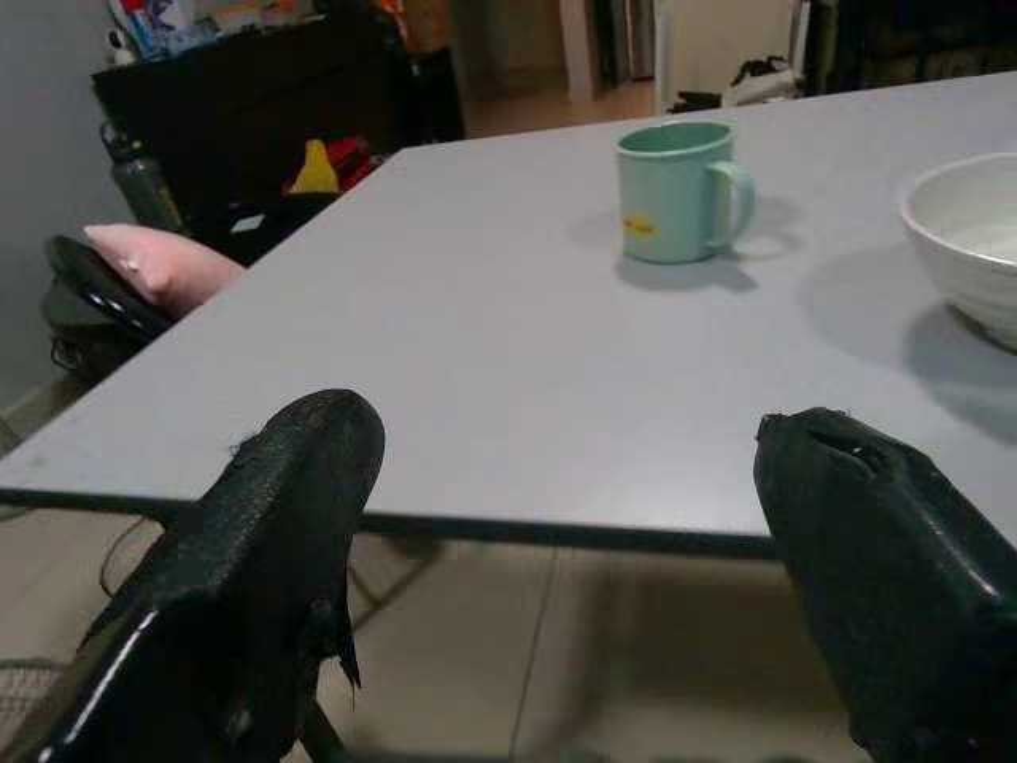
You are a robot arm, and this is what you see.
**Can you estimate how wide the mug at (679, 189) actually is, in cm?**
8.5

